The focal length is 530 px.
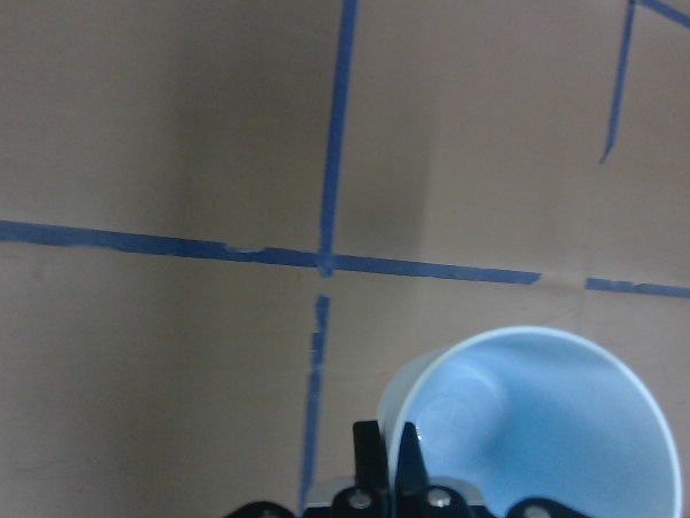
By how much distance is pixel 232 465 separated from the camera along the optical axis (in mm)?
326

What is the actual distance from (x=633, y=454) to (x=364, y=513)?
106 mm

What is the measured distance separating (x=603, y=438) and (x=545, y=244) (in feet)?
0.860

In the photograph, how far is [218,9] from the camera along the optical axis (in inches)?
11.42

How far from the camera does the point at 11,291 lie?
0.867 ft

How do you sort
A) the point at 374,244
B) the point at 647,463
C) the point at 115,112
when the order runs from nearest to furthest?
the point at 647,463, the point at 115,112, the point at 374,244

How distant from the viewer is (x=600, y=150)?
43.2 cm

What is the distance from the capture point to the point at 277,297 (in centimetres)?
32.6

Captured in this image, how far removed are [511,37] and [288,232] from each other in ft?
0.708

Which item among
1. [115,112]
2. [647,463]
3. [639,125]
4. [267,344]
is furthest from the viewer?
[639,125]

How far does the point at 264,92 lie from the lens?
0.307m

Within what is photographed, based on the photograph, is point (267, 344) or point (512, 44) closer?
point (267, 344)

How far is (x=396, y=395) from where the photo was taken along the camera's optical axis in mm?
168

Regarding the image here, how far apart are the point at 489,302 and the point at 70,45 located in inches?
12.33

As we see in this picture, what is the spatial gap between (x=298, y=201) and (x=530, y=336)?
7.31 inches

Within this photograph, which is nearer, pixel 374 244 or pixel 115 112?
pixel 115 112

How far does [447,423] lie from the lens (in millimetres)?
212

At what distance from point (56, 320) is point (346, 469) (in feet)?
0.682

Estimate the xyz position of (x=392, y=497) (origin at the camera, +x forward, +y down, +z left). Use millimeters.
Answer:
(121, 55, -11)

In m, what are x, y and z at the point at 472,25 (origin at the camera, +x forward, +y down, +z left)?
(0.364, -0.159, -0.087)

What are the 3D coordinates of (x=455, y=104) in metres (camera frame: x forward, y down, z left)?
(0.365, -0.106, -0.076)

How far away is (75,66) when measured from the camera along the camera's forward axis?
0.264 meters

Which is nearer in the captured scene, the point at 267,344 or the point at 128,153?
the point at 128,153
